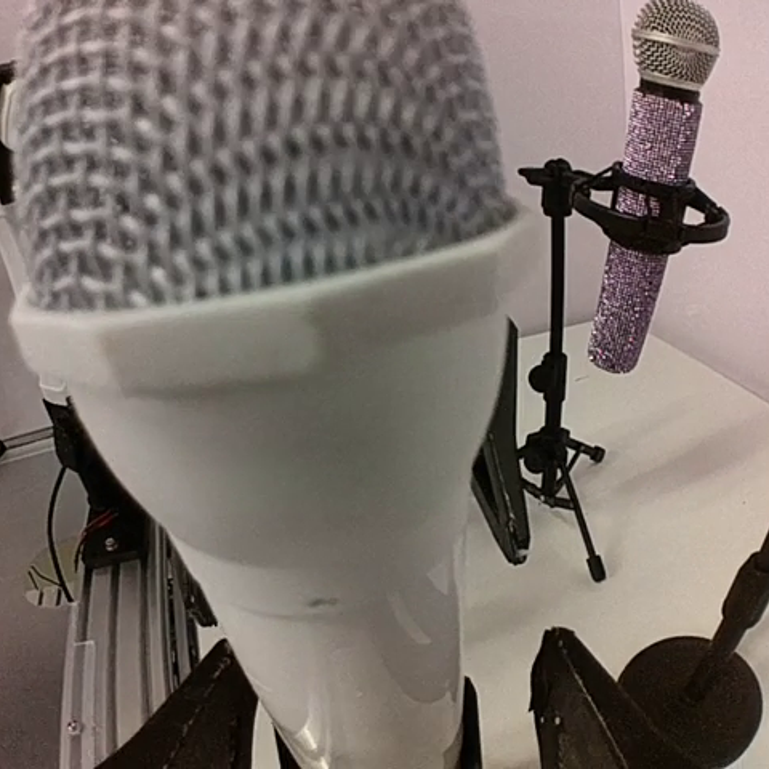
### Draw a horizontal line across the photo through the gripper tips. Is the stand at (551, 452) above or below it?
above

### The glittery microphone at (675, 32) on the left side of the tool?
no

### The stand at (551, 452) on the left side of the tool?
no

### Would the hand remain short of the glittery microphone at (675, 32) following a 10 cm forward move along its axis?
yes

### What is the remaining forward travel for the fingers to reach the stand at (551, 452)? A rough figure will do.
roughly 32 cm

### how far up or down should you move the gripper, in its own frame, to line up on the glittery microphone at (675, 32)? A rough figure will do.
up by 15 cm

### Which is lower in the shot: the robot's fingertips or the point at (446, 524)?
the robot's fingertips

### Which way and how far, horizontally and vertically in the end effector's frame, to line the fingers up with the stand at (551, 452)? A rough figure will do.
right by 14 cm; down by 17 cm

